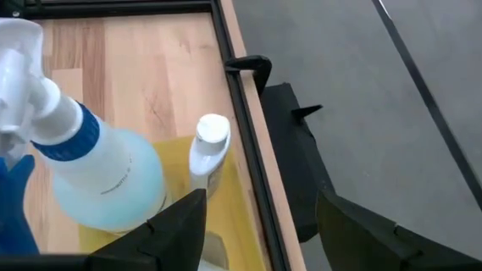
(1) If a push sent the white-capped bottle at (209, 152) sliding toward the blue-liquid spray bottle at (92, 173), which direction would it head from the camera's viewpoint, left or right?
Solution: Left
(2) Counting the white-capped bottle at (209, 152) and the blue-liquid spray bottle at (92, 173), how many lie further right in the image than the blue-liquid spray bottle at (92, 173): none or one?
Solution: One
